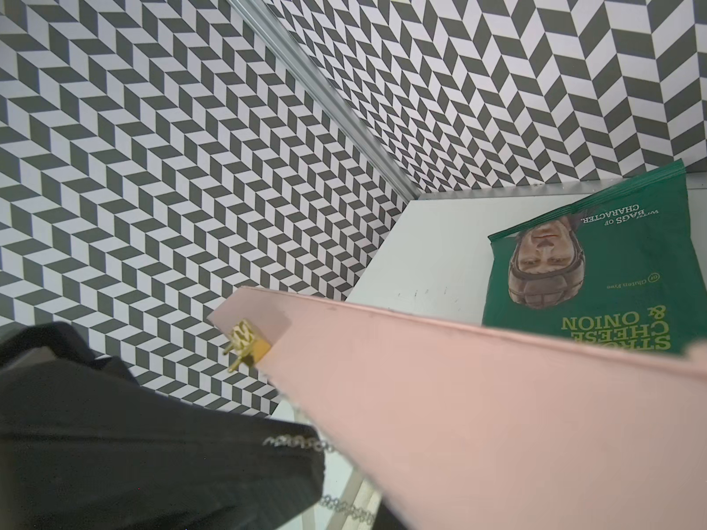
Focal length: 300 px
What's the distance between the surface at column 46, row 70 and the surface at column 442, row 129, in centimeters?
approx 50.6 cm
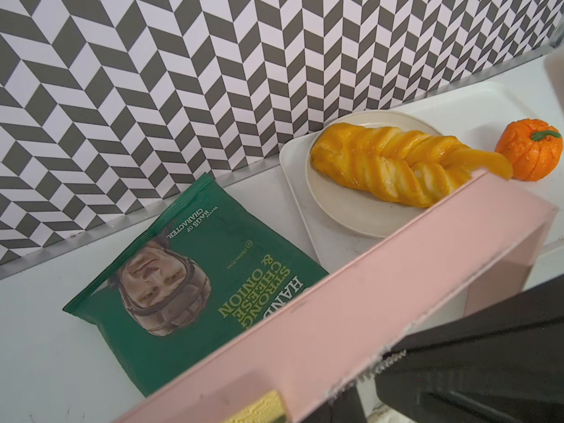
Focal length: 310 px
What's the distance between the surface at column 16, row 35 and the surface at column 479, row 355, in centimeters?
approx 36.1 cm
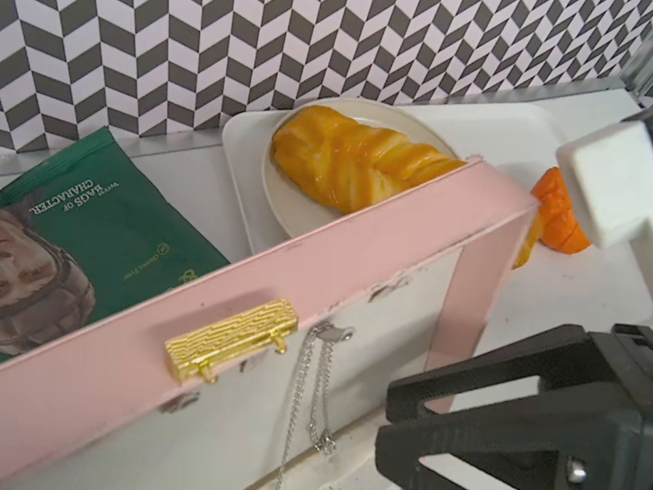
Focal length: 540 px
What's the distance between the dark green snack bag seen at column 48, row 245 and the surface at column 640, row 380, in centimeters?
approx 36.6 cm
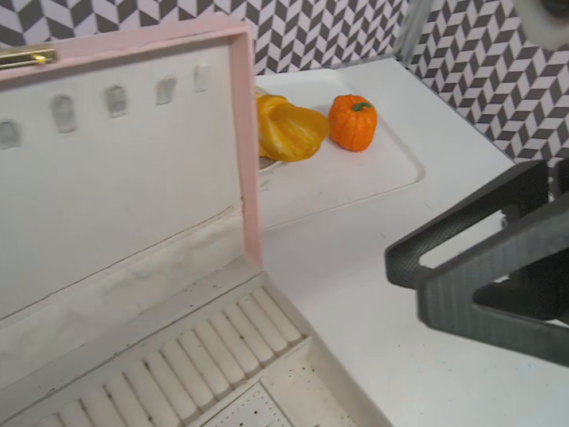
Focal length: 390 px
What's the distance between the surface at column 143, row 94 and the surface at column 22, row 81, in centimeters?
approx 5.8 cm
